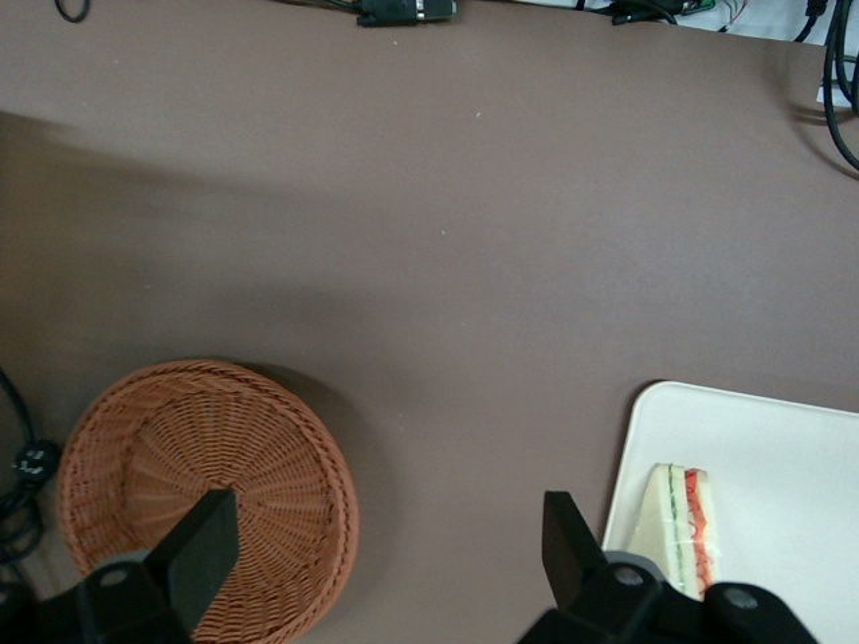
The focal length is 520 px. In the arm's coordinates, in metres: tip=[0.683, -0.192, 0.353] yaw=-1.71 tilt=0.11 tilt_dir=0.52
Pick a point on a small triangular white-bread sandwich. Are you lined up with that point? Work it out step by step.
Small triangular white-bread sandwich: pixel (675, 529)
Going straight down, the gripper lands at: (443, 355)
Offset right in the picture: about 0.206 m
Offset up in the picture: about -0.153 m
Picture right, in the arm's axes = (cos(yaw), sin(yaw)) = (cos(-1.71), sin(-1.71)) = (-0.139, -0.990)
Picture up, in the arm's axes = (-sin(yaw), cos(yaw)) = (0.990, -0.139)
Move = offset right * picture right + offset up * picture up = 0.206 * (-0.139, -0.990) + (-0.153) * (0.990, -0.139) = (-0.180, -0.183) m
New position = tip + move = (0.683, -0.192) + (-0.180, -0.183) = (0.503, -0.375) m
Distance to move = sqrt((-0.180)^2 + (-0.183)^2) = 0.257 m
Lined up (within 0.02 m)? 0.257 >= 0.02, so no
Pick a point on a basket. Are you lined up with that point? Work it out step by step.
Basket: pixel (185, 428)
Going straight down, the gripper lands at: (443, 355)
Offset right in the picture: about -0.260 m
Offset up in the picture: about -0.072 m
Picture right, in the arm's axes = (cos(yaw), sin(yaw)) = (cos(-1.71), sin(-1.71)) = (-0.139, -0.990)
Picture up, in the arm's axes = (-sin(yaw), cos(yaw)) = (0.990, -0.139)
Move = offset right * picture right + offset up * picture up = -0.260 * (-0.139, -0.990) + (-0.072) * (0.990, -0.139) = (-0.035, 0.267) m
New position = tip + move = (0.683, -0.192) + (-0.035, 0.267) = (0.648, 0.075) m
Distance to move = sqrt((-0.035)^2 + 0.267^2) = 0.269 m
Lined up (within 0.02 m)? 0.269 >= 0.02, so no
